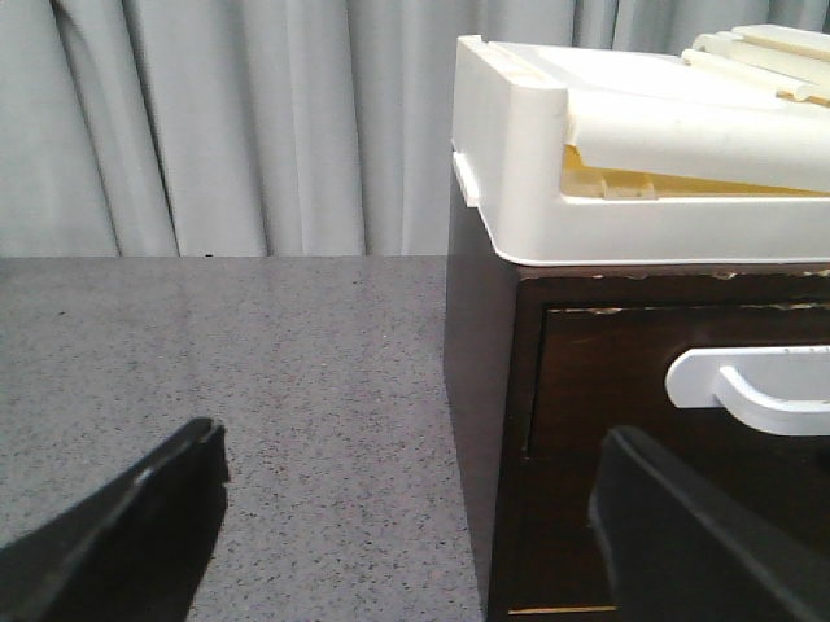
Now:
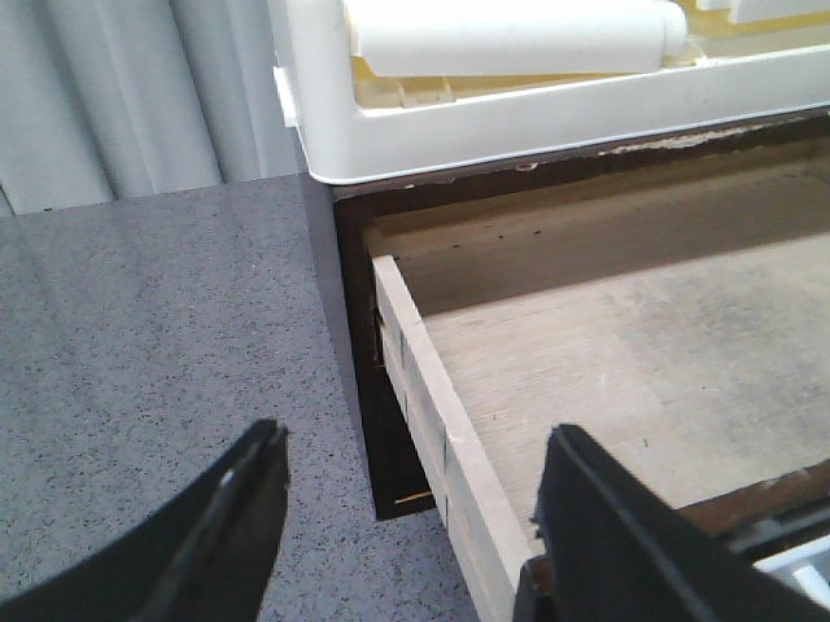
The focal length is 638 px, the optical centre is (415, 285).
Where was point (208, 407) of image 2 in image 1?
[326, 466]
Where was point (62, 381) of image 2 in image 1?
[197, 414]
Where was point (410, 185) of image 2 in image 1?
[599, 276]
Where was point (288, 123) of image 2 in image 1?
[471, 203]
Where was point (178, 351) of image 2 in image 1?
[305, 406]
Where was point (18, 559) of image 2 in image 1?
hidden
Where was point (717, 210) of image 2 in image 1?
out of view
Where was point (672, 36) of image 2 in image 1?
out of view
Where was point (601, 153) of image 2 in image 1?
[806, 273]
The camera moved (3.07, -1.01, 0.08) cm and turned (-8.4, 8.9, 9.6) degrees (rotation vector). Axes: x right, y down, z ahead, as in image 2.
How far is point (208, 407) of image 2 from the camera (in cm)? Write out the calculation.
In image 1: (326, 466)
Lens distortion: small
Corrected for the turn = (326, 466) rotated by (8.4, -8.9, -9.6) degrees = (251, 393)
Disparity in x = 251 - 208 = 43 px
Pixels from centre = 251 - 415 = -164 px
Depth = (focal length * move right - pixels from centre * move ahead) / disparity = (638 * 3.07 - (-164) * 0.08) / 43 = (1958.66 - (-13.12)) / 43 = 1971.78 / 43 = 45.9 cm
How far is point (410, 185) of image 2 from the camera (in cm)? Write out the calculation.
In image 1: (599, 276)
Lens distortion: small
Corrected for the turn = (599, 276) rotated by (8.4, -8.9, -9.6) degrees = (486, 162)
Disparity in x = 486 - 410 = 76 px
Pixels from centre = 486 - 415 = 71 px
Depth = (focal length * move right - pixels from centre * move ahead) / disparity = (638 * 3.07 - 71 * 0.08) / 76 = (1958.66 - 5.68) / 76 = 1952.98 / 76 = 25.7 cm
